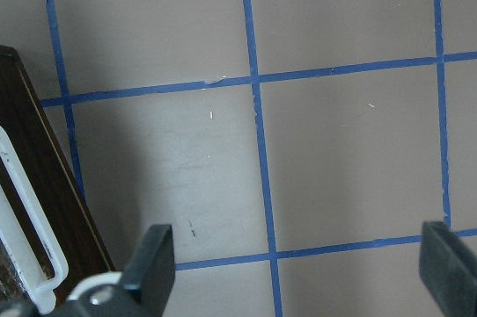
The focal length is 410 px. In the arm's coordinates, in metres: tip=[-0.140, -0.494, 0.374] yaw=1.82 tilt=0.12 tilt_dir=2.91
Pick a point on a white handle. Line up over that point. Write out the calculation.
White handle: at (40, 287)
Spot straight below the gripper: (267, 134)
Offset right in the image ≈ -0.215 m
Offset up in the image ≈ -0.122 m
Image right, in the arm's axes = (cos(yaw), sin(yaw)) = (cos(1.82), sin(1.82)) = (-0.247, 0.969)
Image up, in the arm's axes = (-sin(yaw), cos(yaw)) = (-0.969, -0.247)
Move = offset right · image right + offset up · image up = -0.215 · (-0.247, 0.969) + (-0.122) · (-0.969, -0.247) = (0.171, -0.178) m
Goal = tip + move = (-0.140, -0.494) + (0.171, -0.178) = (0.031, -0.672) m
Distance to move = √(0.171² + (-0.178)²) = 0.247 m
Lined up to begin with (within 0.02 m)? 0.247 ≥ 0.02, so no
